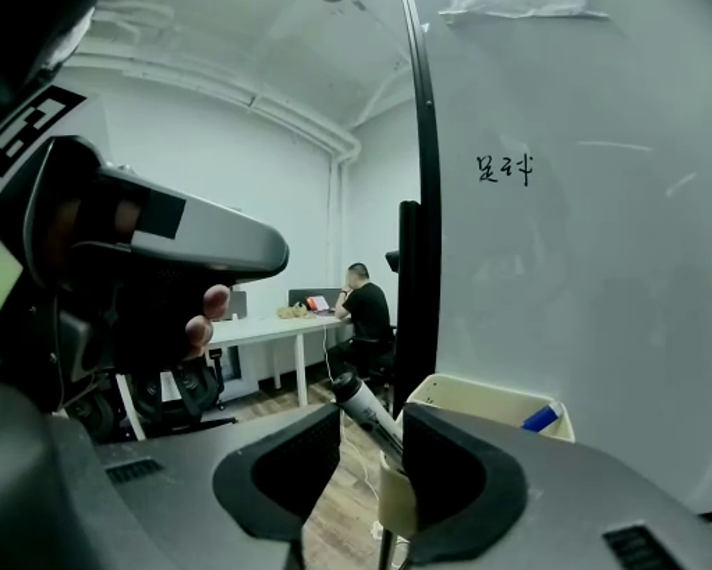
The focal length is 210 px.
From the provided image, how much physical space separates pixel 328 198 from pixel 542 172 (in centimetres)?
278.7

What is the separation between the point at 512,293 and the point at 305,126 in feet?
9.360

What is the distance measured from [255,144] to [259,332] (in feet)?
6.558

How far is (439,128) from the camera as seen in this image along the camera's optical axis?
6.91 inches

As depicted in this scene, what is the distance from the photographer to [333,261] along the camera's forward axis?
2.673 meters

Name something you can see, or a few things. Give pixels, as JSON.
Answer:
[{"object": "whiteboard marker", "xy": [369, 411]}]

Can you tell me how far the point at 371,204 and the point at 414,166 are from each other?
2.235 ft

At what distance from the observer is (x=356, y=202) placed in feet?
8.842

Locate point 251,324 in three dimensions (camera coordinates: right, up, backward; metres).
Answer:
(-0.881, -0.315, -1.653)

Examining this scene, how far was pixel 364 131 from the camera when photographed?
263.2 cm

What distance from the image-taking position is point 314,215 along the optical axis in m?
2.524

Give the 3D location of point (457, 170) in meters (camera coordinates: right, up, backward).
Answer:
(0.090, 0.106, -0.169)

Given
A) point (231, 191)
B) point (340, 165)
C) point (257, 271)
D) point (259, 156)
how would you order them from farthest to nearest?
1. point (340, 165)
2. point (259, 156)
3. point (231, 191)
4. point (257, 271)

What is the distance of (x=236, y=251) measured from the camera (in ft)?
0.308

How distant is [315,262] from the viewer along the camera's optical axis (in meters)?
2.528

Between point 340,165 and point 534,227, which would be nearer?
point 534,227

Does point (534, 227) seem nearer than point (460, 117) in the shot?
Yes

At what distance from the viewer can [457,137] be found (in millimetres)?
165
